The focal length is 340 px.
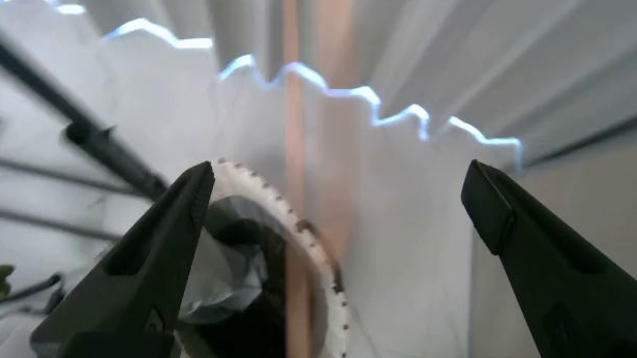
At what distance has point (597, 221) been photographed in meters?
0.781

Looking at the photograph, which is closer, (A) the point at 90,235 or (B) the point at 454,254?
(A) the point at 90,235

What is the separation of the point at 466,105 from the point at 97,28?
1259 mm

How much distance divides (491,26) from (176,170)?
0.963 metres

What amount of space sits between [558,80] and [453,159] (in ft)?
1.347

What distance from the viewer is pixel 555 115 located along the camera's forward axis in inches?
41.09

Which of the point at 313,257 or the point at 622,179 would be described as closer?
the point at 313,257

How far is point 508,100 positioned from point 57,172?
140.0 cm

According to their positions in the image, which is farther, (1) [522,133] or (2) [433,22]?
(1) [522,133]

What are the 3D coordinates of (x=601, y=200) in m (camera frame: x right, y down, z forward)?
(0.664, 0.050, 0.786)

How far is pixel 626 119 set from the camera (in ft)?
3.048

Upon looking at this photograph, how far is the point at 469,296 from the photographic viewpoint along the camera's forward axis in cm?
109.0

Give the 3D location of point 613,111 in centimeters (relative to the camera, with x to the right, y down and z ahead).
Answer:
(83.5, -19.2, 94.9)

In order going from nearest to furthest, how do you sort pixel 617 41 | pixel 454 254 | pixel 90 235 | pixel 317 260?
pixel 317 260, pixel 617 41, pixel 90 235, pixel 454 254

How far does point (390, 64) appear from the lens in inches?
41.01

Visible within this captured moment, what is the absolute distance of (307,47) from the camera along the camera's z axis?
3.488 ft

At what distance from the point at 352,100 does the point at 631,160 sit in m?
0.790

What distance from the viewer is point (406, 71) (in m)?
0.984

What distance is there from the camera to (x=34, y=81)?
0.266 meters

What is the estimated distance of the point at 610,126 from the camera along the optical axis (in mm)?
964

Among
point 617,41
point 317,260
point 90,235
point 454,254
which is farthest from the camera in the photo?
point 454,254

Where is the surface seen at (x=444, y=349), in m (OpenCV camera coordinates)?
(0.387, 0.525, 1.030)

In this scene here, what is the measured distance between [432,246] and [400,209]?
161 mm
